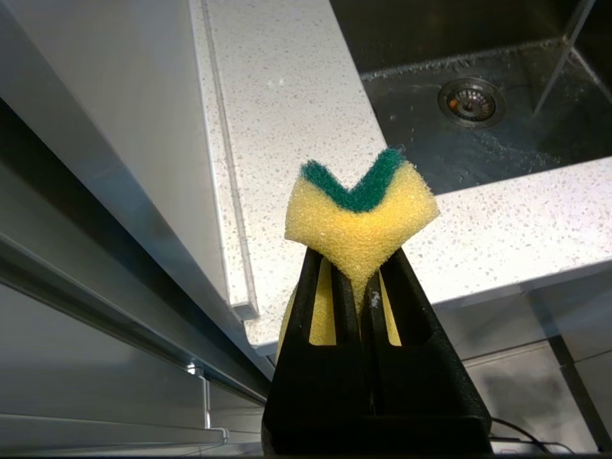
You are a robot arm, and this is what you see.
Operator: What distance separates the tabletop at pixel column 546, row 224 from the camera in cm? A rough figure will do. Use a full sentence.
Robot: The camera's distance to the tabletop at pixel column 546, row 224 comes out to 37 centimetres.
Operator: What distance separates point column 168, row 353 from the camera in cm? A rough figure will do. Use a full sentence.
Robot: The camera's distance to point column 168, row 353 comes out to 30 centimetres.
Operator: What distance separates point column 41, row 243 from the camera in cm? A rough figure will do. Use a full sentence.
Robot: The camera's distance to point column 41, row 243 comes out to 15 centimetres.
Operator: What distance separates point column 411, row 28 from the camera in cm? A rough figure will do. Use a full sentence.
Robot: The camera's distance to point column 411, row 28 comes out to 72 centimetres.
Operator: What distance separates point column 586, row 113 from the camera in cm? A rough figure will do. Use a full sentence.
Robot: The camera's distance to point column 586, row 113 comes out to 72 centimetres.
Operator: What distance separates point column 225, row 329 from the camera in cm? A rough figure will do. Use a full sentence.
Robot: The camera's distance to point column 225, row 329 comes out to 34 centimetres.
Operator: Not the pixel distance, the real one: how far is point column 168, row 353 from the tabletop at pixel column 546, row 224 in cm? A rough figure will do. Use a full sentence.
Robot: The real-world distance between point column 168, row 353 and the tabletop at pixel column 546, row 224 is approximately 34 centimetres.
